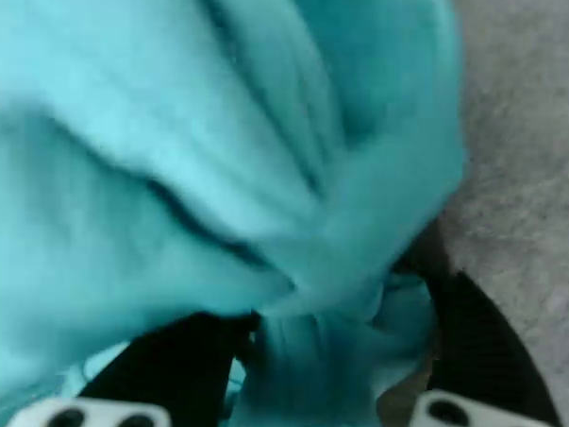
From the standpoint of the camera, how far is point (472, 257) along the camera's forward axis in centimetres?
12.9

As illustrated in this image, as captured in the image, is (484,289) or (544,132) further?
(484,289)

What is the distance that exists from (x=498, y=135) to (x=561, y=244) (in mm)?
41

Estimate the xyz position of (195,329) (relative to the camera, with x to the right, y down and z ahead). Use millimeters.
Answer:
(-21, 28, 102)

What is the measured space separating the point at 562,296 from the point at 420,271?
0.048 metres

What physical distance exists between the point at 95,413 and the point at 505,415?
0.228ft

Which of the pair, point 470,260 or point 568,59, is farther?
point 470,260

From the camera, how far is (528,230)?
4.85 inches

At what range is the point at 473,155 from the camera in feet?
0.367

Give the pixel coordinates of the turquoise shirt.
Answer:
(169, 152)

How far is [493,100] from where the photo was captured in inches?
4.09

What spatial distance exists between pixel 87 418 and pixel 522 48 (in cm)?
11.5

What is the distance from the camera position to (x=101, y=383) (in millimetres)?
84

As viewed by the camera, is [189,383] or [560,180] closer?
[189,383]

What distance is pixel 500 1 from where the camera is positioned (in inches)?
3.65

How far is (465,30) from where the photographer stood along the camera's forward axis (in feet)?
0.315

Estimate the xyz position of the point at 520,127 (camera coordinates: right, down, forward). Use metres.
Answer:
(0.058, -0.021, 0.107)

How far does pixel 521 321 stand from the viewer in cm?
14.2
